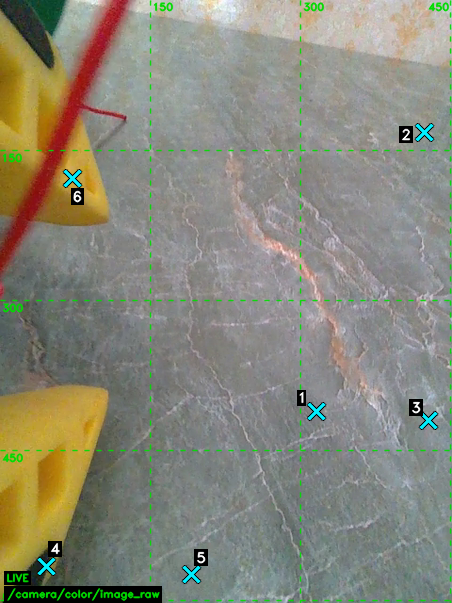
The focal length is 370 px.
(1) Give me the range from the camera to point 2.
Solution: 0.296 m
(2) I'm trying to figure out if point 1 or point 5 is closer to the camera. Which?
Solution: point 5
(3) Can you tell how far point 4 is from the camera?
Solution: 0.063 m
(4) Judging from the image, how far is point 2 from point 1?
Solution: 0.283 m
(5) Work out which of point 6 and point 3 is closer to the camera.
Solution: point 6
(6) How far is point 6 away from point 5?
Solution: 0.089 m
